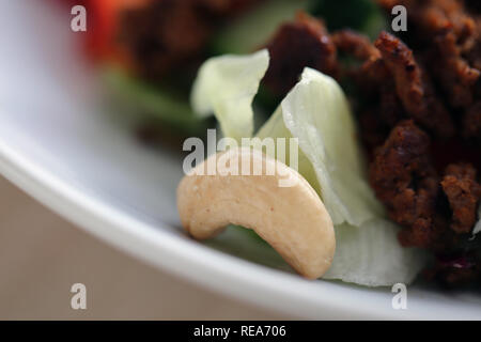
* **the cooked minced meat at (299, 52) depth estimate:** 141 mm
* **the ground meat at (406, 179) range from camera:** 128 mm
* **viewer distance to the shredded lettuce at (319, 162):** 130 mm
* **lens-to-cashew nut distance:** 121 mm
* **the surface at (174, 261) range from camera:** 112 mm
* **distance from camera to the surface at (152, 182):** 153 mm
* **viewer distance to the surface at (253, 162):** 120 mm
